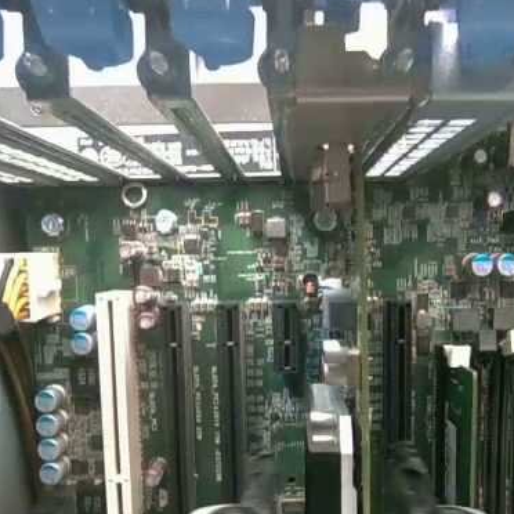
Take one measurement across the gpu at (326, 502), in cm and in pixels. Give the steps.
Actual size ~ 1.3 cm
Opposite edges: (306, 502), (357, 502)
Size in the image = 357 - 306 = 51 px
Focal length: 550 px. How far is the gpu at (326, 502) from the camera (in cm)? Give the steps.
Distance = focal length * actual size / size in the image = 550 * 1.3 / 51 = 14.0 cm
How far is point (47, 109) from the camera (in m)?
0.10
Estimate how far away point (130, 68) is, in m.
0.09
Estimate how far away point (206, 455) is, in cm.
20.6
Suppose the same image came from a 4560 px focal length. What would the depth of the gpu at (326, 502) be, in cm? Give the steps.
Distance = focal length * actual size / size in the image = 4560 * 1.3 / 51 = 116.2 cm
